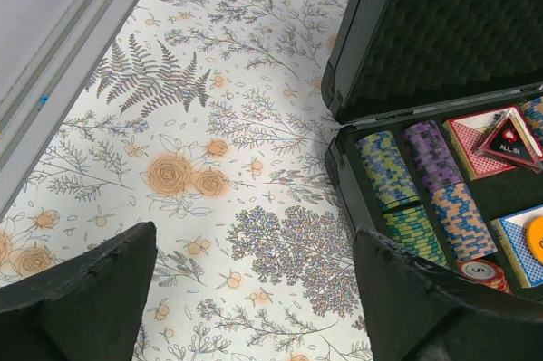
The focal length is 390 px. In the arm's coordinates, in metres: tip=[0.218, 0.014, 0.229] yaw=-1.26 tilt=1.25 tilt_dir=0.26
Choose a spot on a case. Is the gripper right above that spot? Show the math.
Case: at (468, 35)
Spot straight below the gripper: (214, 290)
Error right in the picture ≈ 0.213 m
Error up in the picture ≈ 0.217 m
Picture right, in the arm's axes = (cos(yaw), sin(yaw)) = (cos(-1.26), sin(-1.26)) = (0.306, -0.952)
Picture up, in the arm's axes = (-sin(yaw), cos(yaw)) = (0.952, 0.306)
Move = error right · picture right + error up · picture up = 0.213 · (0.306, -0.952) + 0.217 · (0.952, 0.306) = (0.272, -0.136) m
Target = tip + move = (0.218, 0.014) + (0.272, -0.136) = (0.490, -0.122) m
Distance to move = √(0.272² + (-0.136)²) = 0.304 m
Lined up (within 0.02 m)? 0.304 ≥ 0.02, so no
